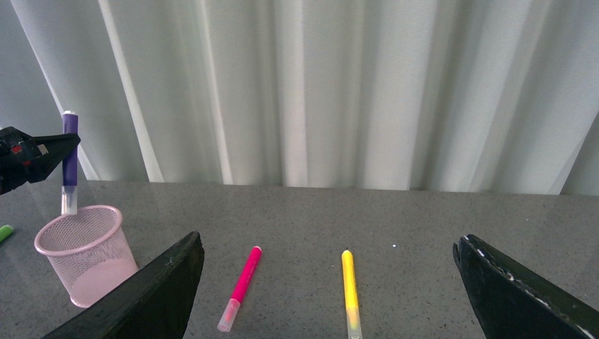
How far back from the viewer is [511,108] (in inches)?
22.51

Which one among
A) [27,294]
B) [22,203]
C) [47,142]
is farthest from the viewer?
[22,203]

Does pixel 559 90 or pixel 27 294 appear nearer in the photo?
pixel 27 294

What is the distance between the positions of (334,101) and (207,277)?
35.4cm

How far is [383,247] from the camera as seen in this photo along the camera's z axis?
488mm

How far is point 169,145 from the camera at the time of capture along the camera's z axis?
0.649 meters

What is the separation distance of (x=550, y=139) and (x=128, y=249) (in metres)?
0.700

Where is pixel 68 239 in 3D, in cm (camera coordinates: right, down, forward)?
(-28.9, 8.3, 40.5)

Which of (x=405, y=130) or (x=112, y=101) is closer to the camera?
(x=405, y=130)

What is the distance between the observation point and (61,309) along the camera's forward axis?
1.327 ft

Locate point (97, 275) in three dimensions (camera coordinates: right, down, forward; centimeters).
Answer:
(-23.9, 12.1, 38.5)

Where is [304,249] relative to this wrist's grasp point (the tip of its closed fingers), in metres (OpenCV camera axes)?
(-0.001, 0.092, 0.388)

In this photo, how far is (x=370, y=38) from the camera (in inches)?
20.75

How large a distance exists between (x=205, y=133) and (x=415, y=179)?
1.433 feet

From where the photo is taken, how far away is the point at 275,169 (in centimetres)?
68.1

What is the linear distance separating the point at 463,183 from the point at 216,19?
52.7 centimetres

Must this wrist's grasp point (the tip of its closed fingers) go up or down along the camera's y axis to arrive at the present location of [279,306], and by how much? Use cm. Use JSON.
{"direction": "down", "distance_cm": 14.1}

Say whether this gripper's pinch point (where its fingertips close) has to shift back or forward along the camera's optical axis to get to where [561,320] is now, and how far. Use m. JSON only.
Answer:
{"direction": "back", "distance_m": 0.036}

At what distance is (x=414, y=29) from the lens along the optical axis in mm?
484

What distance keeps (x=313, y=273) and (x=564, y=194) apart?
0.519 metres

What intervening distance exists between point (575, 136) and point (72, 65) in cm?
87.2

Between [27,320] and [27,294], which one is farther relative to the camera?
[27,294]

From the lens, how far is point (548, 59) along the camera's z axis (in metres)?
0.529

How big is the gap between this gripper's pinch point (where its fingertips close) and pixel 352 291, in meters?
0.333

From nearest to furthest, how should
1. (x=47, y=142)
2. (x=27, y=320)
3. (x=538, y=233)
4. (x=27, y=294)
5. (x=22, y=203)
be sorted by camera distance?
(x=47, y=142), (x=27, y=320), (x=27, y=294), (x=538, y=233), (x=22, y=203)

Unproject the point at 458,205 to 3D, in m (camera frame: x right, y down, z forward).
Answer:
(0.283, 0.058, 0.585)

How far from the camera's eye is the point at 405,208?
58.0 centimetres
